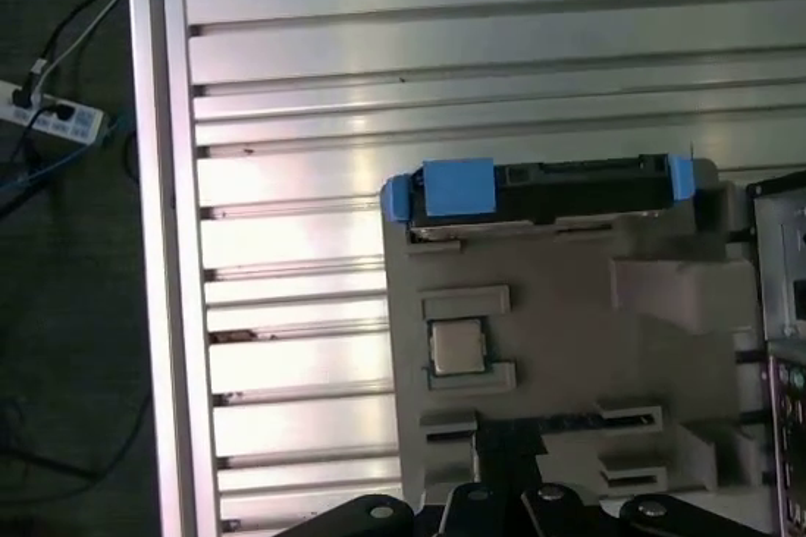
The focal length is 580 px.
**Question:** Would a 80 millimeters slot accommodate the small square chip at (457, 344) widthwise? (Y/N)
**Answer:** Y

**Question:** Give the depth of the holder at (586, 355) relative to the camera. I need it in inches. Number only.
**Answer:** 14.4

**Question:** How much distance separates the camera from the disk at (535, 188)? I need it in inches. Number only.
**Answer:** 8.7

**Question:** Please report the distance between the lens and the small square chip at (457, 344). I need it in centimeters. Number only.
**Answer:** 35.6

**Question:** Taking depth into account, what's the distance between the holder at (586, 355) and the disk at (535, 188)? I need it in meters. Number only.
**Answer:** 0.180

